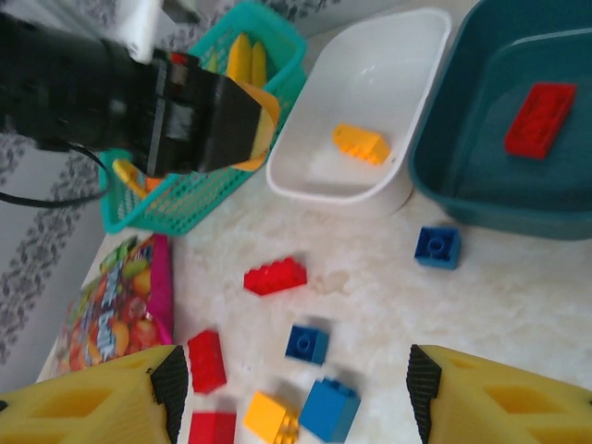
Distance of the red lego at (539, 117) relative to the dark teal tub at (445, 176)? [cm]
9.0cm.
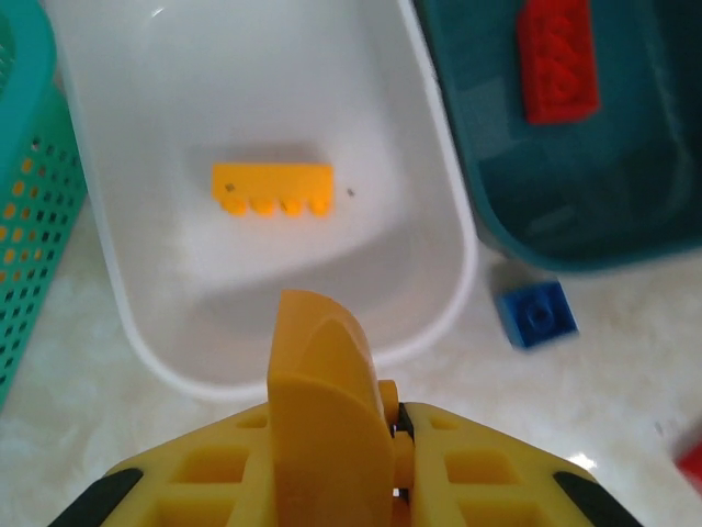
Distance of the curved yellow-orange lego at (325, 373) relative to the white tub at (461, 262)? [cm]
14.1cm.
